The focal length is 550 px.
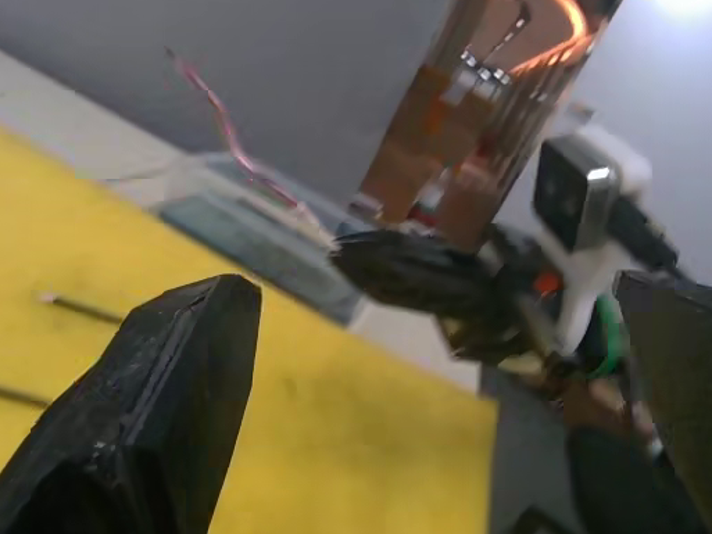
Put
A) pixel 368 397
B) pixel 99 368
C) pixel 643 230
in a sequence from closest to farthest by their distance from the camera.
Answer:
1. pixel 99 368
2. pixel 643 230
3. pixel 368 397

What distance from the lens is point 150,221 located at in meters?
0.437

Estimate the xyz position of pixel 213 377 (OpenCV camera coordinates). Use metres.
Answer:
(-0.019, 0.015, 0.074)

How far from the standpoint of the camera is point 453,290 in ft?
0.794

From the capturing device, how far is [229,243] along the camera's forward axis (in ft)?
1.485

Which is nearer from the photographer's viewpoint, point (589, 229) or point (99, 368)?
point (99, 368)

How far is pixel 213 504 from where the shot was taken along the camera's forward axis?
0.076m

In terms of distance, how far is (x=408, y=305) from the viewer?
9.59 inches

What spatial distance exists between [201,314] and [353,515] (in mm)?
220

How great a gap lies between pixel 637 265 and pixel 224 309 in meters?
0.189

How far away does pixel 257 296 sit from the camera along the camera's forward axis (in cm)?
10.1

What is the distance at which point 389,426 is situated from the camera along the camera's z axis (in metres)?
0.341

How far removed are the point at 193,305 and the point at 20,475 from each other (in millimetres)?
28

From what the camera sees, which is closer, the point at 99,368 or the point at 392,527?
the point at 99,368

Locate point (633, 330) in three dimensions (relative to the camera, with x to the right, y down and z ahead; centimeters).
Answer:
(4.8, 1.1, 9.3)

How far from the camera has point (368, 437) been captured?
1.056 feet

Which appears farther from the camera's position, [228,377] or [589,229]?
[589,229]

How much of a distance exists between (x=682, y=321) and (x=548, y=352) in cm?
17.0

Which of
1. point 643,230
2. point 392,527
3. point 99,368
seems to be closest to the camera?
point 99,368

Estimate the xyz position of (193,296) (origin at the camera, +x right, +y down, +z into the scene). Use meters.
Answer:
(-0.023, 0.004, 0.081)

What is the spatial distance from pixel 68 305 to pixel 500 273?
0.228 metres

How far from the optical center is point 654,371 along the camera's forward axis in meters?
0.087
